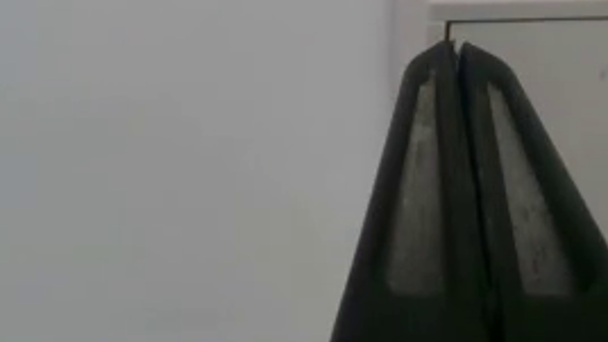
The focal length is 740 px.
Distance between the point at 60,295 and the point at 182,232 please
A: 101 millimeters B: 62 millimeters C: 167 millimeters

C

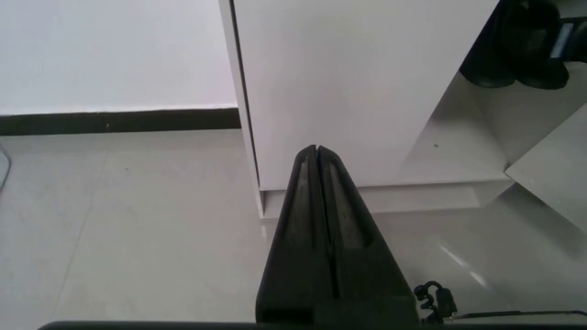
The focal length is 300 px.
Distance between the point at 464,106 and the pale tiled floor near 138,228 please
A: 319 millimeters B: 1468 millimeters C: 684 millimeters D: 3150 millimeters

C

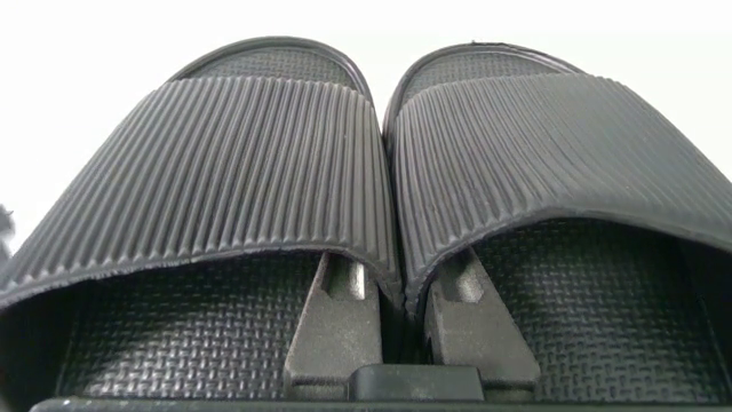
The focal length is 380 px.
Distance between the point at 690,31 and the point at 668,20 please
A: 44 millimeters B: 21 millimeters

B

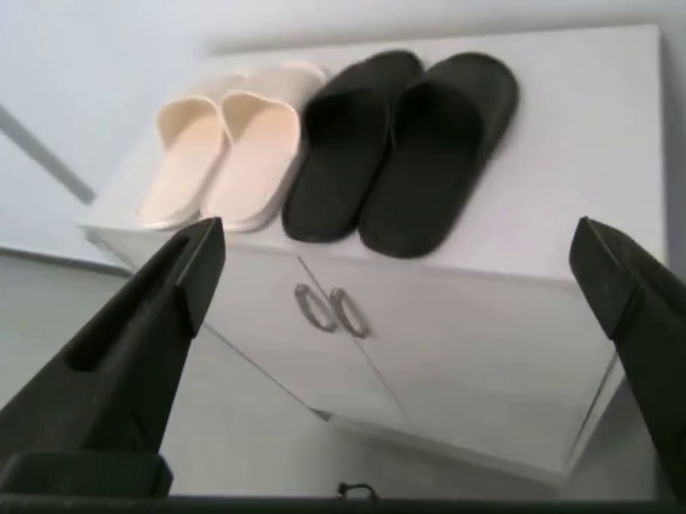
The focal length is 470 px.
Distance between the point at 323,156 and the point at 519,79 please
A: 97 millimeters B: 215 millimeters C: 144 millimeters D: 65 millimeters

B

